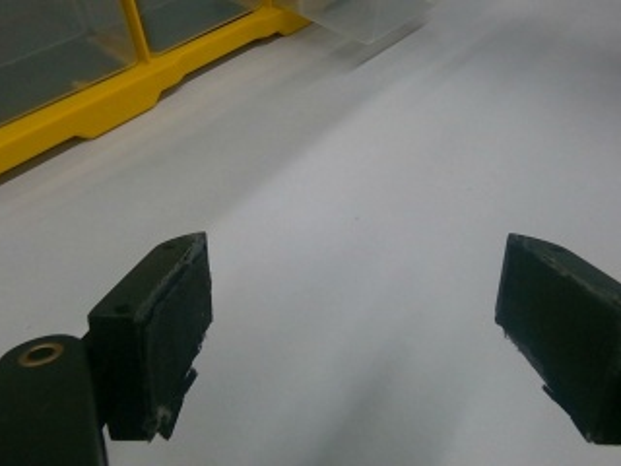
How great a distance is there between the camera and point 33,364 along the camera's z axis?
0.06 meters

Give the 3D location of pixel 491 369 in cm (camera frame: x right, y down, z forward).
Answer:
(7.9, 6.0, 18.2)

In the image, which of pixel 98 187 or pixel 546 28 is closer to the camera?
pixel 98 187

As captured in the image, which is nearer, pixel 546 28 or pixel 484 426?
pixel 484 426

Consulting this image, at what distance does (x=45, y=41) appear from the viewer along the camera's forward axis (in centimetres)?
24.3

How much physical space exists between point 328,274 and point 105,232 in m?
0.12

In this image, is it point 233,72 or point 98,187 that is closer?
point 98,187

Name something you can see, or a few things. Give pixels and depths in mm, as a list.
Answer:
- yellow case (53, 107): 256 mm

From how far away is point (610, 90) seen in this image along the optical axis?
32.6 cm

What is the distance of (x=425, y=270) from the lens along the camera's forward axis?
0.703 ft

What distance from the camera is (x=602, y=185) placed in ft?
0.84

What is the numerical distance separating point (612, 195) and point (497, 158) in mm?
70

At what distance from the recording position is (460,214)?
0.24 meters

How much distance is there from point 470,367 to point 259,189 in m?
0.15

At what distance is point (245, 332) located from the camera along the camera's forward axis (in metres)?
0.19

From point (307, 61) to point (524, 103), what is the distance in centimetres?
17.2

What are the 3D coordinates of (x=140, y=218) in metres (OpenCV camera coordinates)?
(-0.094, -0.008, 0.234)

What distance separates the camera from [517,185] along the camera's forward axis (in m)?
0.26
